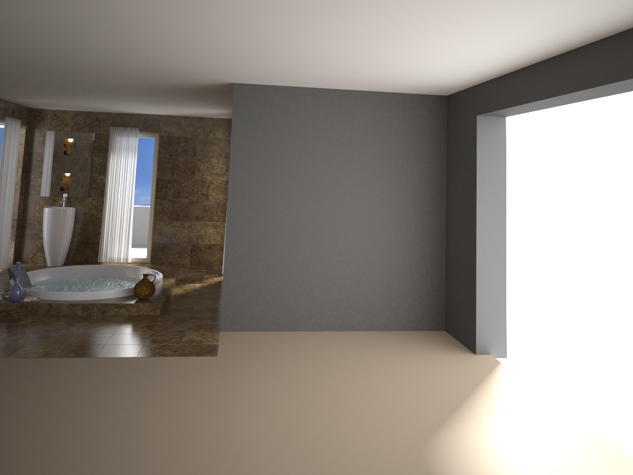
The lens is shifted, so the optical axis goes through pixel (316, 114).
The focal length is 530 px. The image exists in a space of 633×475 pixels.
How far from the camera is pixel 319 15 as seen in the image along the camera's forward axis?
312 cm

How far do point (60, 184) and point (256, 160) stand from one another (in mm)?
4910

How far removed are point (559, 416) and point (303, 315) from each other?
2519 mm

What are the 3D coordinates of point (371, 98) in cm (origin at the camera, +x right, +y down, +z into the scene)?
(59, -18, 577)

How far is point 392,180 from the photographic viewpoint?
5709 millimetres

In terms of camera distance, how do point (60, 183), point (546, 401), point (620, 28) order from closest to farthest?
point (620, 28)
point (546, 401)
point (60, 183)

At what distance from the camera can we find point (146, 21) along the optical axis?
3.37 meters

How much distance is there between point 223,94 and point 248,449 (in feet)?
13.3

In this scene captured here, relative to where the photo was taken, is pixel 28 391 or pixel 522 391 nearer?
pixel 28 391

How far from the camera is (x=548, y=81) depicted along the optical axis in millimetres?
3961

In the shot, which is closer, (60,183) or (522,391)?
(522,391)

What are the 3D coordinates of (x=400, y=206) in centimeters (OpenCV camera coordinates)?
(90, 98, 569)

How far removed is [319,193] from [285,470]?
2.93 m

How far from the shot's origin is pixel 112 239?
879 centimetres

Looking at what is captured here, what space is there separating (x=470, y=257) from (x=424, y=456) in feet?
7.51

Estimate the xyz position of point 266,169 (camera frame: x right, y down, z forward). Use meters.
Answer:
(-0.52, 0.56, 5.53)

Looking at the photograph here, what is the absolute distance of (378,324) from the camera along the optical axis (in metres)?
5.52

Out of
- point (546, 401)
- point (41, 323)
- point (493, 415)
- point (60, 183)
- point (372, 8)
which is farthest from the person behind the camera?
point (60, 183)

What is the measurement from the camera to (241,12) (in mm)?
3102

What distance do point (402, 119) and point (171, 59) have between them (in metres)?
2.56

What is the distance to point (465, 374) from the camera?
14.4ft

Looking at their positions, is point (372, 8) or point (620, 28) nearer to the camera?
point (372, 8)

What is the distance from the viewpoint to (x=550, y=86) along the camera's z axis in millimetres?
3924
